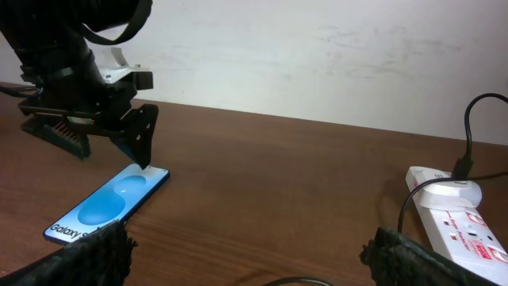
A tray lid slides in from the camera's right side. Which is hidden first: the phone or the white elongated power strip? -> The white elongated power strip.
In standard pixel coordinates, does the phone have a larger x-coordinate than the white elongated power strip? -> No.
